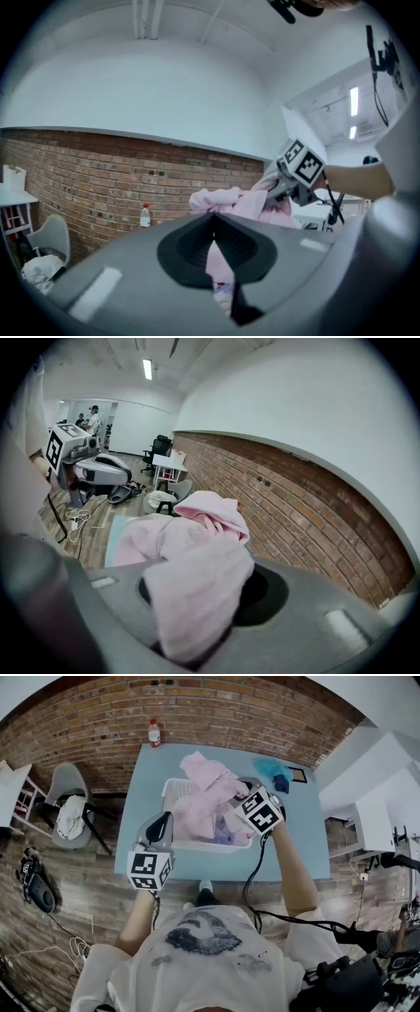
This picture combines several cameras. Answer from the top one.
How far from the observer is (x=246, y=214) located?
7.59 inches

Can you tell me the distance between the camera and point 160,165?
0.679m

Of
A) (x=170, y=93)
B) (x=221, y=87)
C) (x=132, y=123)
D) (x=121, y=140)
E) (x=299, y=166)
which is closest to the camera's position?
(x=299, y=166)

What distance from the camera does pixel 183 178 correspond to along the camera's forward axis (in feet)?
2.411

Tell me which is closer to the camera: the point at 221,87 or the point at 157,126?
the point at 157,126

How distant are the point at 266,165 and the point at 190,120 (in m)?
0.962

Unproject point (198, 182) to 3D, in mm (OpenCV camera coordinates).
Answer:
(-100, 147, 780)

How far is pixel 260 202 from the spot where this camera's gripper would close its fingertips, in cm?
14.5

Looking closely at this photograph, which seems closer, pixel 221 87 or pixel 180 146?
pixel 180 146

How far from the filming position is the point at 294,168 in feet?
0.529

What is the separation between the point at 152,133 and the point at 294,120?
5.231 ft

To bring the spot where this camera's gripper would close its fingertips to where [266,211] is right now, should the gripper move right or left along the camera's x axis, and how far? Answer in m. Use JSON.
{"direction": "right", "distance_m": 0.126}

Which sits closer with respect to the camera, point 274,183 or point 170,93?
point 274,183

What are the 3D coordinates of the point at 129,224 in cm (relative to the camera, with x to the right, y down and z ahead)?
(-58.0, 42.3, 51.9)

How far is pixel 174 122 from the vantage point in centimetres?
62.3

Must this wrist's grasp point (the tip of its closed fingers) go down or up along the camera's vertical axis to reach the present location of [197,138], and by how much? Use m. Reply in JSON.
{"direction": "up", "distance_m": 0.233}

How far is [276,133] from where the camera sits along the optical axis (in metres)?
0.981

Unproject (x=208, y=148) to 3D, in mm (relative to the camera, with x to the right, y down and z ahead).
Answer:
(-25, -124, 764)

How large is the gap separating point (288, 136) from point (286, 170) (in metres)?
0.938

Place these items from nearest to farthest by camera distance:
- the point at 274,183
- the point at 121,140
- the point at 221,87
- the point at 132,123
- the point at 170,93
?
the point at 274,183, the point at 132,123, the point at 121,140, the point at 170,93, the point at 221,87

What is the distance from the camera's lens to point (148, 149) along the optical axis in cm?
65.5

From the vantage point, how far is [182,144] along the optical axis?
713 mm

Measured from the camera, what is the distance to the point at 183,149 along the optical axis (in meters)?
0.764

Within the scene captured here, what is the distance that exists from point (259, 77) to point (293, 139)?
1.316 meters

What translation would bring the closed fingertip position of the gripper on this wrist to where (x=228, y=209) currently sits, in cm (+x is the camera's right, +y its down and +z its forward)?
(3.2, 5.1, 10.6)

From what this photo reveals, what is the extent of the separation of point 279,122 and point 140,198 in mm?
1493

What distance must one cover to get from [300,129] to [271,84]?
4.268 feet
